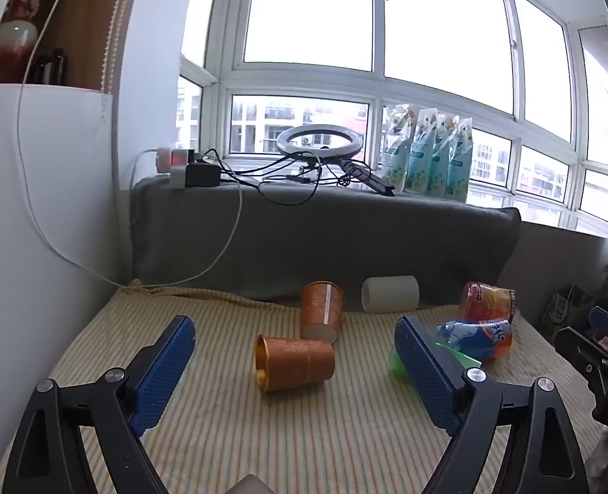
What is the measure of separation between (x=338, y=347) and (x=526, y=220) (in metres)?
0.551

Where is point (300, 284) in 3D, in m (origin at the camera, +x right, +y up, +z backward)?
(-0.007, -0.070, -0.518)

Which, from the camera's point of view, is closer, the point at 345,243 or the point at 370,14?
the point at 345,243

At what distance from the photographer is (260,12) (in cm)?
94.4

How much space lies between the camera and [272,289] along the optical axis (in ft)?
1.693

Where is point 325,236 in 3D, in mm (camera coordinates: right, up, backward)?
(38, 19, -496)

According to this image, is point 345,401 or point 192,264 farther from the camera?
point 192,264

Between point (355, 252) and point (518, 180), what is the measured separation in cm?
146.0

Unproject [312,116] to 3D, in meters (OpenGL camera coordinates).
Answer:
(0.045, 0.602, -1.178)

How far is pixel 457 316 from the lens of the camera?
18.05 inches

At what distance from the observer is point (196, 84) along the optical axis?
37.18 inches

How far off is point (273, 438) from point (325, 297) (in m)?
0.219

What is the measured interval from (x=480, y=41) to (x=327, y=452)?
1.844 metres

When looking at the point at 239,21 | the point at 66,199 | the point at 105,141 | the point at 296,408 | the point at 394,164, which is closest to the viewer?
the point at 296,408

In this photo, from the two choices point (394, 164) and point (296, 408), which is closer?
point (296, 408)

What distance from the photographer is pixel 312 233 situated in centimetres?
49.3

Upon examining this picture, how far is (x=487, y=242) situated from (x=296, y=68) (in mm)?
1041

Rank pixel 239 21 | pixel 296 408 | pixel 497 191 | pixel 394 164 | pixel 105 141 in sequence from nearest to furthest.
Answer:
pixel 296 408 → pixel 105 141 → pixel 394 164 → pixel 239 21 → pixel 497 191

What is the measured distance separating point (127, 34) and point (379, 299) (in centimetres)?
74.3

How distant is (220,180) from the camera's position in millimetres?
492

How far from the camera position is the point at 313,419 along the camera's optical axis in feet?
0.889

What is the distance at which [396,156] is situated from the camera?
25.03 inches

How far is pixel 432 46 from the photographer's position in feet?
3.348
